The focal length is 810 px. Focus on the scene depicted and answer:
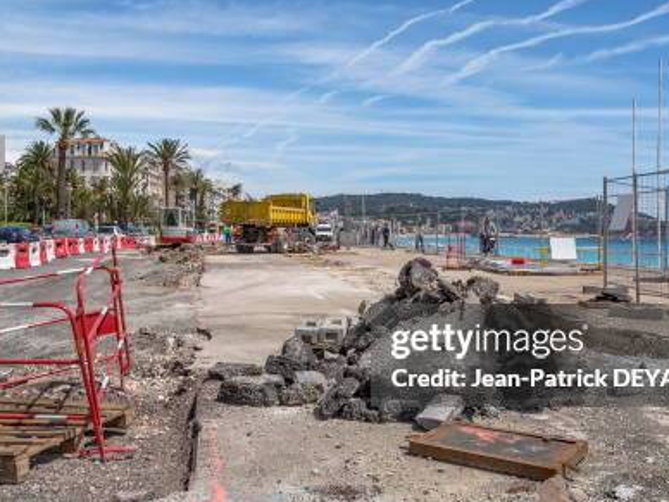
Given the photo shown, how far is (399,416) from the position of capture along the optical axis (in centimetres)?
689

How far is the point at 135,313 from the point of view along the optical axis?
599 inches

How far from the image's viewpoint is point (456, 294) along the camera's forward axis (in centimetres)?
949

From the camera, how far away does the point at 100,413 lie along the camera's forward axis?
6.53m

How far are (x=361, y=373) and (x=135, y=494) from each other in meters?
2.97

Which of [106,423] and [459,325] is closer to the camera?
[106,423]

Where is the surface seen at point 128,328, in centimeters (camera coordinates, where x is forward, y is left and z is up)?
(1285, 333, -126)

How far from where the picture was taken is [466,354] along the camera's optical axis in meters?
7.96

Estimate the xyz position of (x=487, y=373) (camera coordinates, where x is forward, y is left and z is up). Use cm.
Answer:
(766, -141, -114)

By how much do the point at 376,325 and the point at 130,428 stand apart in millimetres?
3069

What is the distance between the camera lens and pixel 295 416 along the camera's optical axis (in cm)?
699

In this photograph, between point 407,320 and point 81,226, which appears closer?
point 407,320

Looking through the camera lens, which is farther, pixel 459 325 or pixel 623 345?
pixel 623 345

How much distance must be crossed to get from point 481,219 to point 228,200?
16236 millimetres

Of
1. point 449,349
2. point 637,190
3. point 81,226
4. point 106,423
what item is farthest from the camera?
point 81,226

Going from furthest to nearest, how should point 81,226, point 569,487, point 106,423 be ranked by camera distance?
1. point 81,226
2. point 106,423
3. point 569,487

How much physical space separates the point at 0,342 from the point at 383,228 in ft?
159

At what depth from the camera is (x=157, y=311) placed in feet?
51.1

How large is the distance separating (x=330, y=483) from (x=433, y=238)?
42.3m

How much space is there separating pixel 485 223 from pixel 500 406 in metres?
27.6

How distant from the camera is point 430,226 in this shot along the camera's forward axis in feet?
156

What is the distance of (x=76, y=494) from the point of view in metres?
5.32

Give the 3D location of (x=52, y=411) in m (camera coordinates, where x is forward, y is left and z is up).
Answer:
(6.71, 2.39, -1.36)
